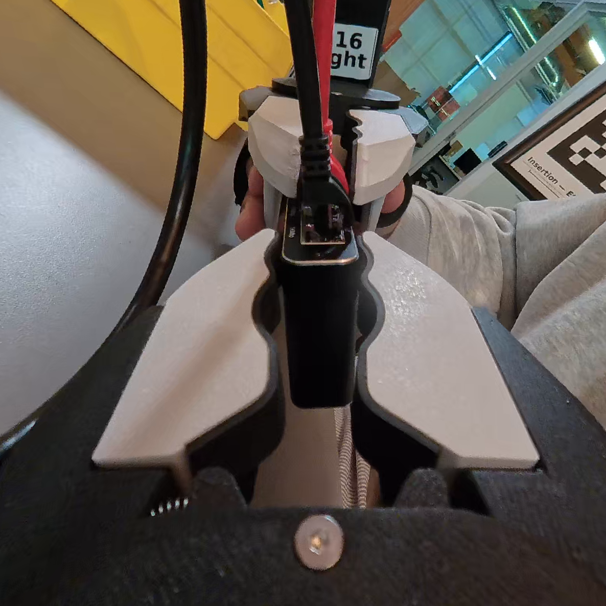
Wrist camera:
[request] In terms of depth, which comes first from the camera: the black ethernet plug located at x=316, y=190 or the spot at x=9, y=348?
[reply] the black ethernet plug located at x=316, y=190
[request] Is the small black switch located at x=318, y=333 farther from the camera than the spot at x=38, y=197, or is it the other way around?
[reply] the spot at x=38, y=197
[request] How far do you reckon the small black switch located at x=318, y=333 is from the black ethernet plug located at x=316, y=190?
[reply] 4.1 cm
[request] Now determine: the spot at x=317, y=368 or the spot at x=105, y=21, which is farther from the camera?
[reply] the spot at x=105, y=21
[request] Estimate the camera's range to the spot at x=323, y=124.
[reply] 11.1 cm
